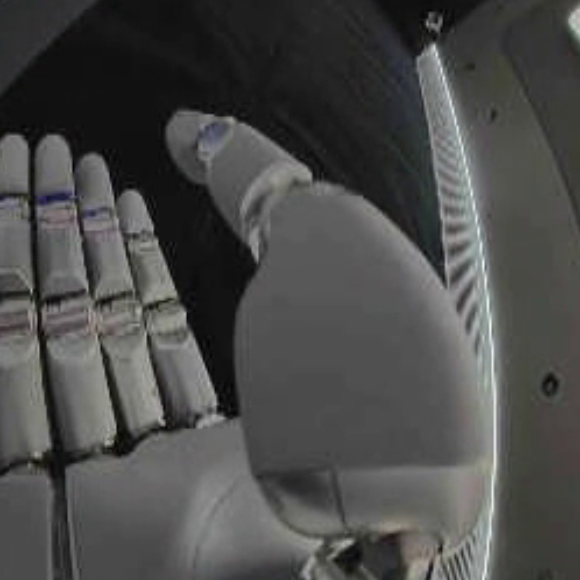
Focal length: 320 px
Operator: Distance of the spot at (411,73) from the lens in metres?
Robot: About 2.5 meters.
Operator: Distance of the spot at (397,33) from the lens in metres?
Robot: About 2.5 meters.
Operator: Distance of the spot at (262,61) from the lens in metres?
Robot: About 1.0 meters.
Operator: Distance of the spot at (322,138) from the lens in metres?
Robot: About 1.2 meters.
